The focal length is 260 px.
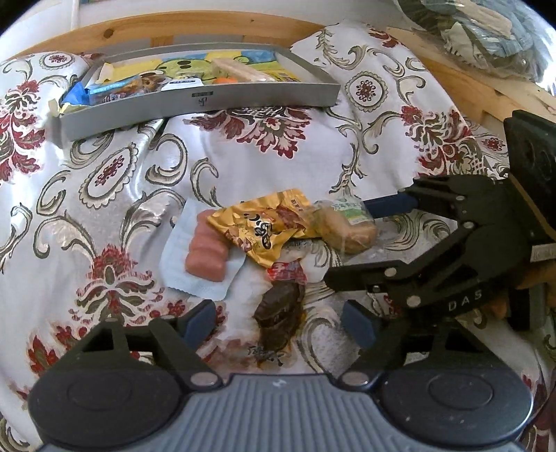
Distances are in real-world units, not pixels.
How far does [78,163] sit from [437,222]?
0.375m

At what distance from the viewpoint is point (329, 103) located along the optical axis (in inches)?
12.28

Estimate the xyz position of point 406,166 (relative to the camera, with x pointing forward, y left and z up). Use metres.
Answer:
(0.255, -0.140, 0.083)

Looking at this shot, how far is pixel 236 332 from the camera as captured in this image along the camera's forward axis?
5.81 inches

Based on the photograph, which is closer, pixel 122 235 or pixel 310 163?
pixel 122 235

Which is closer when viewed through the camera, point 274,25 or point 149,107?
point 149,107

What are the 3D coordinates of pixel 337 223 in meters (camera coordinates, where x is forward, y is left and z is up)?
(0.199, -0.045, 0.014)

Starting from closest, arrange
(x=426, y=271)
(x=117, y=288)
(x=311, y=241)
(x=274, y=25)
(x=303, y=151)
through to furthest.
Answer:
(x=426, y=271) < (x=117, y=288) < (x=311, y=241) < (x=303, y=151) < (x=274, y=25)

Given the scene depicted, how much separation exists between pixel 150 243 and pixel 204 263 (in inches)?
1.97

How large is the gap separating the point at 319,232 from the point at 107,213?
0.177 metres

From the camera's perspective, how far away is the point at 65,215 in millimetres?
167

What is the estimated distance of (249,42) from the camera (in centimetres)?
41.2

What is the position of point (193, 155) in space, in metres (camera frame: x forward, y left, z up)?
(0.229, 0.084, 0.083)

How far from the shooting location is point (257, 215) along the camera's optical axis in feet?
0.685

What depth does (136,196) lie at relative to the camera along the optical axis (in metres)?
0.188

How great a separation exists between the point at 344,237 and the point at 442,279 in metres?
0.092

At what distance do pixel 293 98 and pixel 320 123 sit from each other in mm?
49

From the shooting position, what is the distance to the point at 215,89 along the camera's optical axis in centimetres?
24.0

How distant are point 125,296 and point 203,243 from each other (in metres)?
0.073

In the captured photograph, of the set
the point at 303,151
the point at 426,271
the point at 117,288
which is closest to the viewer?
the point at 426,271

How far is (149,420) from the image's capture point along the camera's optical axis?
3.9 centimetres

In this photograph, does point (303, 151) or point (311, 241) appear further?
point (303, 151)

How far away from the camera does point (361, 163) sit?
0.294 m
